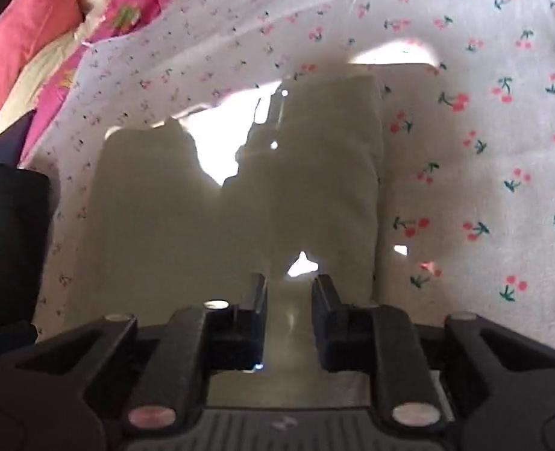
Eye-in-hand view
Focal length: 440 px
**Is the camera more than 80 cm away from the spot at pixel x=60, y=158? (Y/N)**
N

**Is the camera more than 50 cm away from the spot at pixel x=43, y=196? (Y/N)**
N

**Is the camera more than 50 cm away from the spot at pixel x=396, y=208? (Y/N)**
N

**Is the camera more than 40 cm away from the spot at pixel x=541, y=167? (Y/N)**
N

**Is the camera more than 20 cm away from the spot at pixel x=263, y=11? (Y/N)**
Y

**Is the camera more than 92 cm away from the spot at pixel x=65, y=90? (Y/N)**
N

